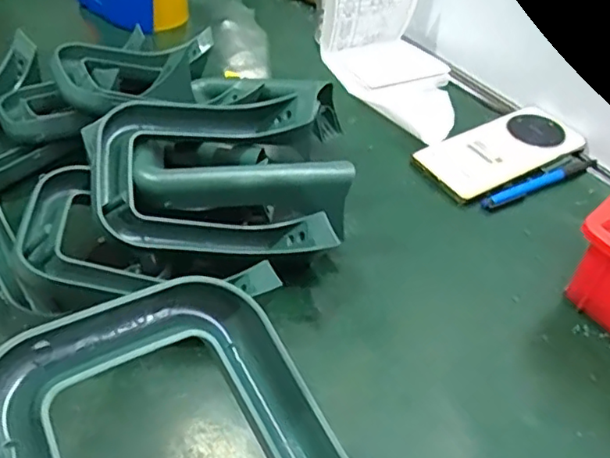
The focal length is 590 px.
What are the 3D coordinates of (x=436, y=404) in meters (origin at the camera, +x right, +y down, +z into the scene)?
(0.083, 0.111, 0.374)

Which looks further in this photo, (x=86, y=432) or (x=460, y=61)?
(x=460, y=61)

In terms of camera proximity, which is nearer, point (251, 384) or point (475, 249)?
point (251, 384)

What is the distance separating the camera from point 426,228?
19.79 inches

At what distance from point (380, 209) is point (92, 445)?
293 millimetres

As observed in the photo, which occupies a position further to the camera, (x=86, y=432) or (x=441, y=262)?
(x=441, y=262)

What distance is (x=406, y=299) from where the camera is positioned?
0.438 meters

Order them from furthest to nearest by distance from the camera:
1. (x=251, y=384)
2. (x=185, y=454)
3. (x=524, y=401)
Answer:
1. (x=524, y=401)
2. (x=185, y=454)
3. (x=251, y=384)

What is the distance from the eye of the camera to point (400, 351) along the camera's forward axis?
40.1 centimetres

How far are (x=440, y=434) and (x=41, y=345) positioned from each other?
243mm

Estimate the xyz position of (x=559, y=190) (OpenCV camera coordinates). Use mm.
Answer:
(233, -35, 539)

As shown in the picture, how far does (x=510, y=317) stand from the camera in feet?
1.412

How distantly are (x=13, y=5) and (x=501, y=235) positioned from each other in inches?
25.38

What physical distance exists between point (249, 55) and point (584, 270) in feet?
1.496

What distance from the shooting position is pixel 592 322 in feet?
1.418

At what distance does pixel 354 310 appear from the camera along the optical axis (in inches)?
16.72

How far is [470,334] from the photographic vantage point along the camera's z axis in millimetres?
418

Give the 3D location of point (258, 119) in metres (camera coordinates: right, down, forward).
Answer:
(-0.036, -0.085, 0.461)

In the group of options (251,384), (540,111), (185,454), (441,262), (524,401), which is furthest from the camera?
(540,111)

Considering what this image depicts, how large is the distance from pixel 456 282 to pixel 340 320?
104mm

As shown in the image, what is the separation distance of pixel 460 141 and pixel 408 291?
7.50 inches

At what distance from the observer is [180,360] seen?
384mm

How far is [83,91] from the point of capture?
1.573 feet
